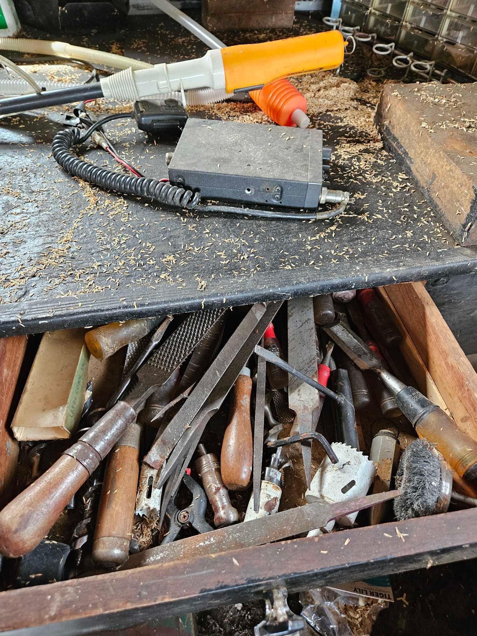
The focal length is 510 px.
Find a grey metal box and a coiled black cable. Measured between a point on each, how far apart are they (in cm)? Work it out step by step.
Grey metal box: at (249, 162), depth ≈ 55.9 cm
Coiled black cable: at (117, 178), depth ≈ 57.7 cm
Offset across the image ≈ 14.8 cm
Depth offset = 57.7 - 55.9 = 1.8 cm
Straight-line distance = √(offset across the image² + depth offset²) = √(14.8² + 1.8²) = 14.9 cm
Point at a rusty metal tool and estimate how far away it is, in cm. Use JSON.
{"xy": [256, 530], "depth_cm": 44.9}
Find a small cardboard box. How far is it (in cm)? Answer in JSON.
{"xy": [53, 387], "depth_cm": 53.9}
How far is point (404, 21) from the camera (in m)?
0.864
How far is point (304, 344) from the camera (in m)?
0.588
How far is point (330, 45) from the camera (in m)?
0.674
